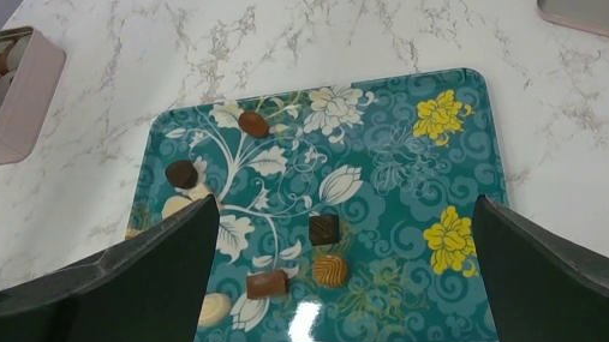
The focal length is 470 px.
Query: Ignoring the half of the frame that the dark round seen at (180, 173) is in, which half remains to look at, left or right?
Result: right
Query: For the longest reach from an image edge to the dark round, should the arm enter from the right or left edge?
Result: right
